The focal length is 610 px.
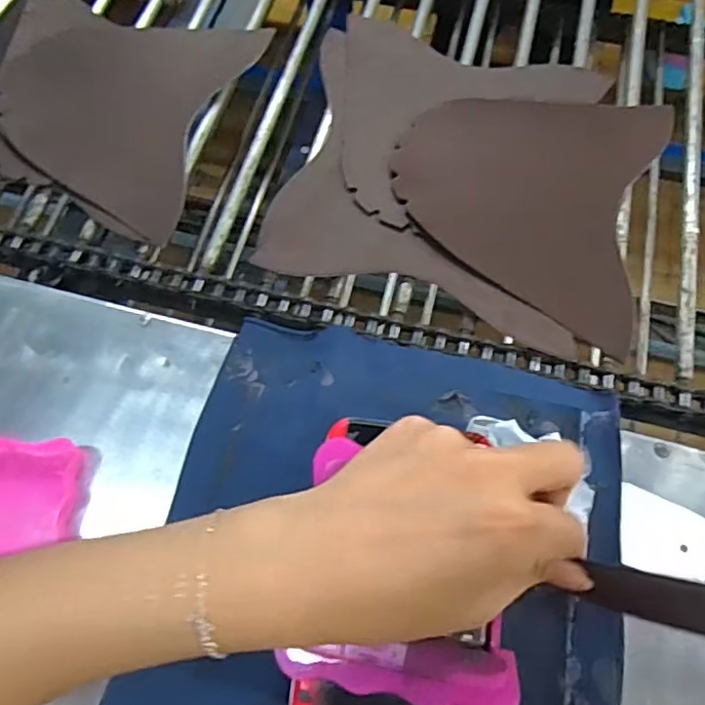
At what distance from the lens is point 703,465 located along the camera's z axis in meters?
0.439

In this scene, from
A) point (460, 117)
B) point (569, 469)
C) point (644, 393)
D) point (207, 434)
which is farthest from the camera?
point (460, 117)

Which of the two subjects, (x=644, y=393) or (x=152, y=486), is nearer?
(x=152, y=486)

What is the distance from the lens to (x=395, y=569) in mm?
211

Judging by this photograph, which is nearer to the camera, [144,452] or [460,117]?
[144,452]

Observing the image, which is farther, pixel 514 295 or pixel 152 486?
pixel 514 295

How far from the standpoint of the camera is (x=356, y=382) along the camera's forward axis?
17.94 inches

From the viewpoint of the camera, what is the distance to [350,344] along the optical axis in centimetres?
46.9

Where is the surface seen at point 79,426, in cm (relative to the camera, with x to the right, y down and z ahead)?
(-20.1, 5.4, 44.8)

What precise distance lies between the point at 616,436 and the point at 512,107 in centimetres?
31.9

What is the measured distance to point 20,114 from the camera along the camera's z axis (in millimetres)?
562

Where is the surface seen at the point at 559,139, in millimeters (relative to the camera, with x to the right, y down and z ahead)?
(189, -196, 547)

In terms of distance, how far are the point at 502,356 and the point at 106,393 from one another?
0.309 meters

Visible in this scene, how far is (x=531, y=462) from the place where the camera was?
22.8 cm

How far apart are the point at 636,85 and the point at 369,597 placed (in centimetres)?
59.0

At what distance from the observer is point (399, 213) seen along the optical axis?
20.83 inches

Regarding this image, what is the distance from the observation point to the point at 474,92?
1.866 feet

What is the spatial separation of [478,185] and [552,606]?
342mm

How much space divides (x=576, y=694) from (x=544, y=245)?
1.074ft

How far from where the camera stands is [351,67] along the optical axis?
0.595 meters

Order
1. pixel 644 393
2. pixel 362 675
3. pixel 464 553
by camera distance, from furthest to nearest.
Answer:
pixel 644 393
pixel 362 675
pixel 464 553

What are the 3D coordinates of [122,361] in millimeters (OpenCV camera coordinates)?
(-177, 6, 466)

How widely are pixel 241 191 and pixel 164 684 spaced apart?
1.280ft
